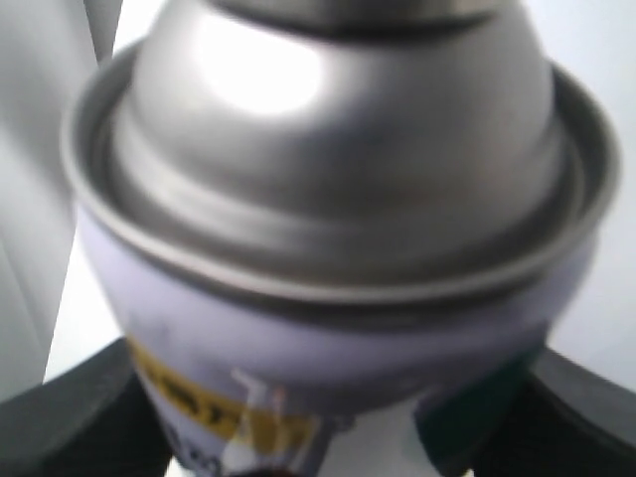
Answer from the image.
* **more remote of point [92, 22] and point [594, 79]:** point [92, 22]
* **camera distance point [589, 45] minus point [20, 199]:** -502 mm
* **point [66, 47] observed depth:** 617 mm
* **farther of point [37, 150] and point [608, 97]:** point [37, 150]
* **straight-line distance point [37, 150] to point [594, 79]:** 672 mm
